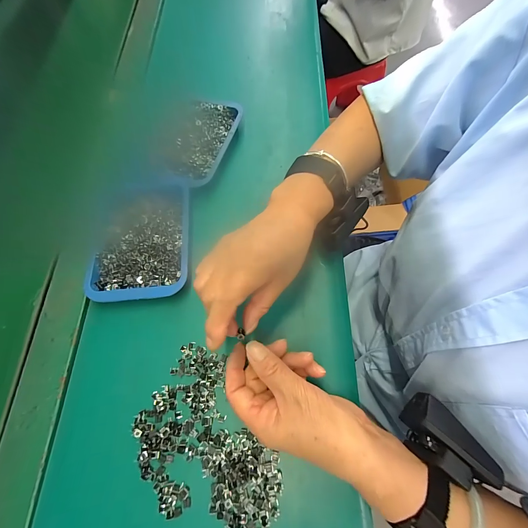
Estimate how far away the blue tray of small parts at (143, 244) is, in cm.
33.2
